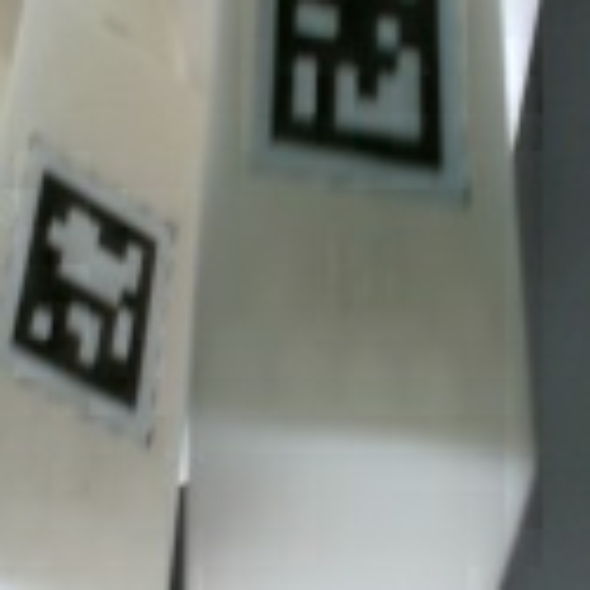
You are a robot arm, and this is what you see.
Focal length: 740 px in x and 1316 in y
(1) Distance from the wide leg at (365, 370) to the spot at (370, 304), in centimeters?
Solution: around 0.5 cm
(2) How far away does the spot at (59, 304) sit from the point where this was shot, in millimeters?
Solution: around 121 mm
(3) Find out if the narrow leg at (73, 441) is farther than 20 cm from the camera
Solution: no
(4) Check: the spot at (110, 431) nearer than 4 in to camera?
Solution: no
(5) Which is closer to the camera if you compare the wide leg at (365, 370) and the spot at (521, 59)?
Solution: the wide leg at (365, 370)
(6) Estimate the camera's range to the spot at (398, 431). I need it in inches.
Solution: around 3.1 in
